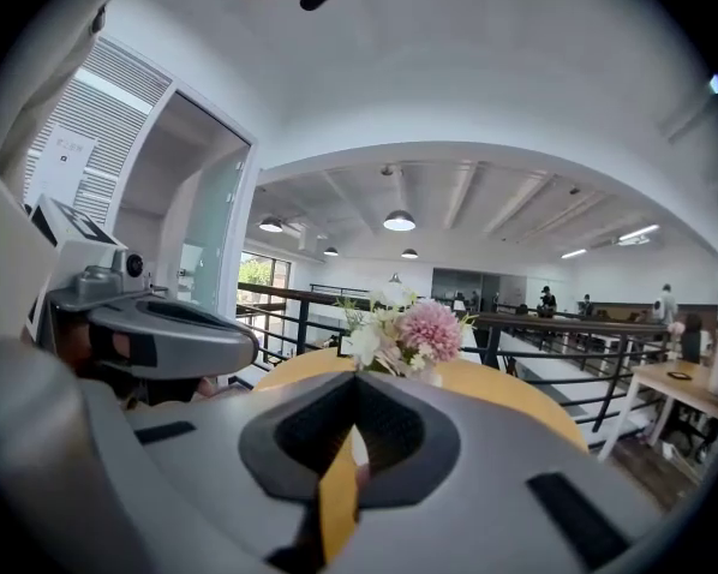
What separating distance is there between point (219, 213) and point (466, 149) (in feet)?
6.634

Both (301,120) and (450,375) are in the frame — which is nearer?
(450,375)

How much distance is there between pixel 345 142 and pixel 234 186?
1017 mm

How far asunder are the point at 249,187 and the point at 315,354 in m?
1.545

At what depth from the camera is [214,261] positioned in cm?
130.4

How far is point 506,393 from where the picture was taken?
0.485 m

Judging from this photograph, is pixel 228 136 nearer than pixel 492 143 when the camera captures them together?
No

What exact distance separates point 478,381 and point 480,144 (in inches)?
52.84

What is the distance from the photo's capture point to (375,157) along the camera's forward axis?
1208 mm

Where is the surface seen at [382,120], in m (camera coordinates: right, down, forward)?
(0.186, -1.280, 1.095)

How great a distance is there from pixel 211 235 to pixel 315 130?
52.52 inches

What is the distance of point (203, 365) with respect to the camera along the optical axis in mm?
73

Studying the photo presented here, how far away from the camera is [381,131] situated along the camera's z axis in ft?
3.564

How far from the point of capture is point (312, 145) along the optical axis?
4.188 feet

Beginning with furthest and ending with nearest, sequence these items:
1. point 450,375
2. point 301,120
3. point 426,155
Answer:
point 301,120 → point 426,155 → point 450,375

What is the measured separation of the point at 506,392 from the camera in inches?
19.46

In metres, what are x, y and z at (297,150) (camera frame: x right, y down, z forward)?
(-0.544, -1.207, 1.328)

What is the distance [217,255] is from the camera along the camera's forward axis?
1.292m

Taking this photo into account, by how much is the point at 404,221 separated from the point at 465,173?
1.559 m

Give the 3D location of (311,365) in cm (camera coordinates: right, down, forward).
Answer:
(-17.7, 29.6, 63.8)

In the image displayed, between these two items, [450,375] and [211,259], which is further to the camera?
[211,259]

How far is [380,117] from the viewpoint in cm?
110.4

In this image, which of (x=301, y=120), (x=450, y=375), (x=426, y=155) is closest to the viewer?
(x=450, y=375)
